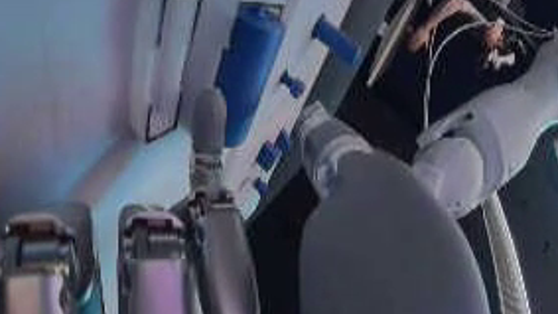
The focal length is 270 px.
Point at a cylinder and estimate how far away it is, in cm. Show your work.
Pixel: (243, 66)
Opposite edges: (219, 64), (267, 80)
Span in pixels = √((267 − 219)² + (80 − 64)²) = 51 px
Physical span ≈ 2.4 cm
Depth = focal length × physical span / span in pixels = 270 × 2.4 / 51 = 12.7 cm
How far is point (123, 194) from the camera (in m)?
0.134
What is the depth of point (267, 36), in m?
0.109
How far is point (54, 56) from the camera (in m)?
0.067
